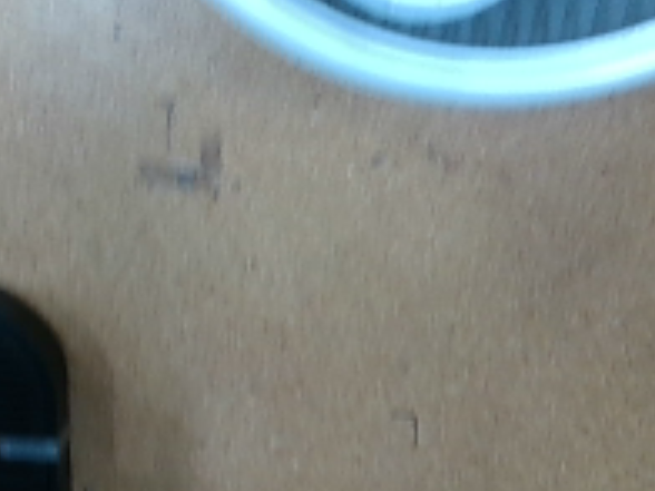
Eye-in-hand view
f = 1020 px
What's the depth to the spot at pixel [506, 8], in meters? It's 0.35m away.
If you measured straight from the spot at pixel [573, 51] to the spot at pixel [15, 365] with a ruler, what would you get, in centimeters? Best guess: 34cm.
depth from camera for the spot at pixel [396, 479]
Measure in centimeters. Approximately 60cm.
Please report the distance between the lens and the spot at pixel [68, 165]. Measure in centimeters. That's 54cm.
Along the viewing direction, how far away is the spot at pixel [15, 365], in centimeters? I'd estimate 54cm.
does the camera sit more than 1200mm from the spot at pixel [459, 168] Nope.
